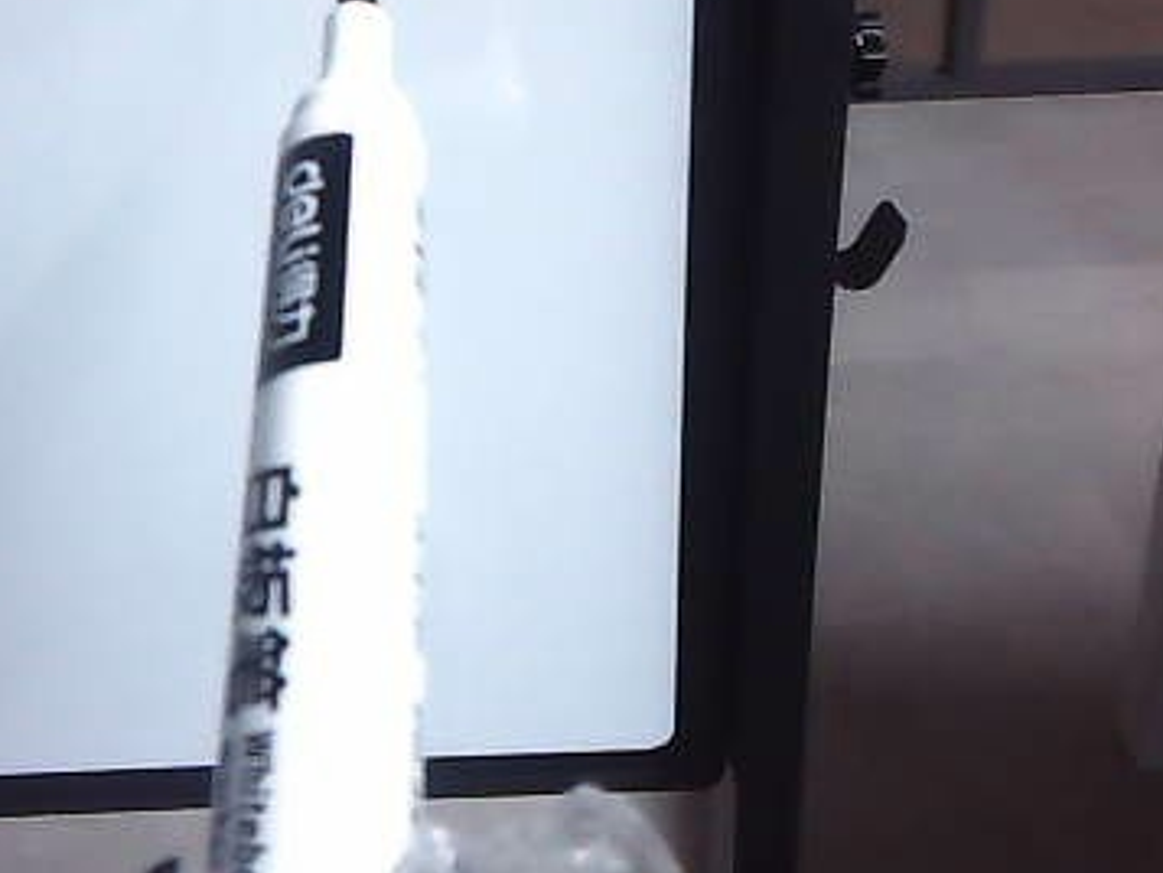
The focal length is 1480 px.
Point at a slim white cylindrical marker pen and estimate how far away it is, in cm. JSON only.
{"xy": [320, 695], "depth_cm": 10.4}
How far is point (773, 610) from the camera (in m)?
0.44
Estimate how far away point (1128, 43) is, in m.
3.05
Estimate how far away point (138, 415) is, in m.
0.42
